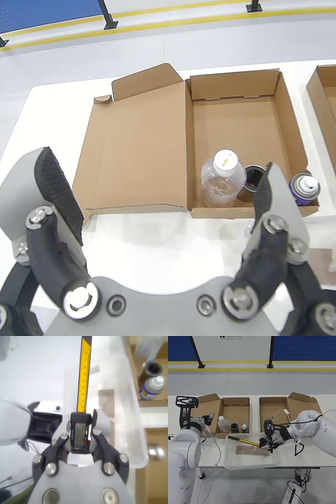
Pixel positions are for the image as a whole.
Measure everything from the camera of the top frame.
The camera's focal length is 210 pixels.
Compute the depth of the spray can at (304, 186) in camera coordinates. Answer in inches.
Close to 12.5 inches.
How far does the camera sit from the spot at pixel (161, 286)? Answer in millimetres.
It's 391 millimetres away.
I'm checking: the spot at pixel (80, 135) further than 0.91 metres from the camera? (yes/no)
no
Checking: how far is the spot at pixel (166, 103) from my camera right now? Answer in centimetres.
Roughly 49.0 centimetres from the viewpoint.
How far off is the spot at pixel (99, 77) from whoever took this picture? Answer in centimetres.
Somewhere near 183.5 centimetres.
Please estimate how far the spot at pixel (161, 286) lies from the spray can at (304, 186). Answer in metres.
Roughly 0.297 metres.
